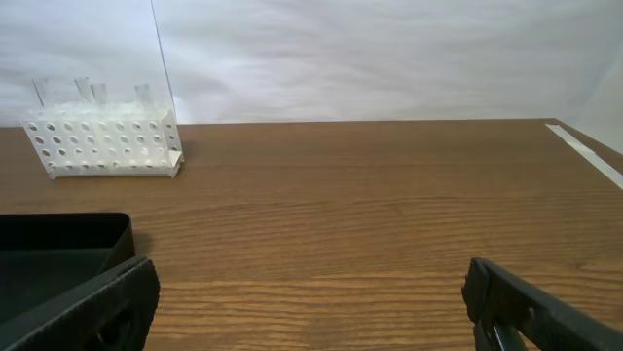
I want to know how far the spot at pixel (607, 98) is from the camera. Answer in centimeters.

65.4 centimeters

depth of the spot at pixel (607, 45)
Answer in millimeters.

593 millimeters

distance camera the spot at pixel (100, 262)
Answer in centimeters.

31.6 centimeters

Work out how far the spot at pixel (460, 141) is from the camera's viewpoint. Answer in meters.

0.566 meters

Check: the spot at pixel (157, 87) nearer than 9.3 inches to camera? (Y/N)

N

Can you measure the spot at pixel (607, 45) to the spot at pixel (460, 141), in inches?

13.5 inches

